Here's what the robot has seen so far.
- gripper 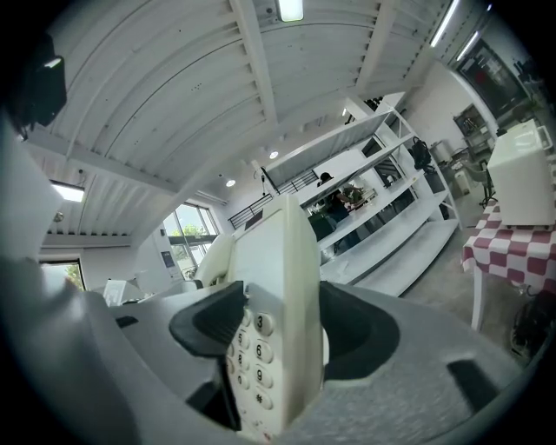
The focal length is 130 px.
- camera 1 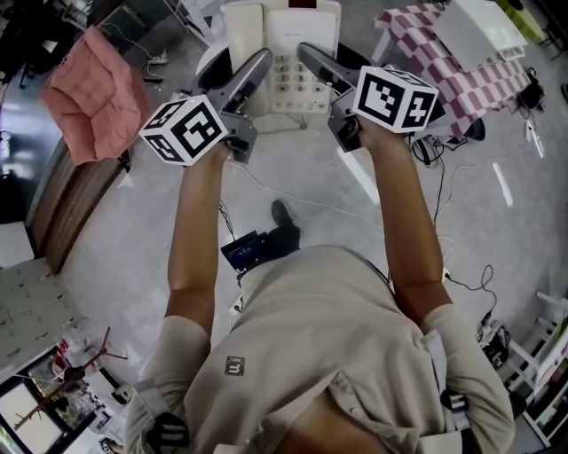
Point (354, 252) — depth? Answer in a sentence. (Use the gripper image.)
Its depth is about 137 centimeters.
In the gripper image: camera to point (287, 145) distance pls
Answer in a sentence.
It's roughly 607 centimeters from the lens.
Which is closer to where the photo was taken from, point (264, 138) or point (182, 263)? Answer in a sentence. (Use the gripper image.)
Point (264, 138) is in front.
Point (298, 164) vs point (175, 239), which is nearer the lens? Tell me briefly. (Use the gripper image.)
Point (298, 164), I think.
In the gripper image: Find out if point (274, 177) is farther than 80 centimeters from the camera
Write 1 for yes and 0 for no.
1
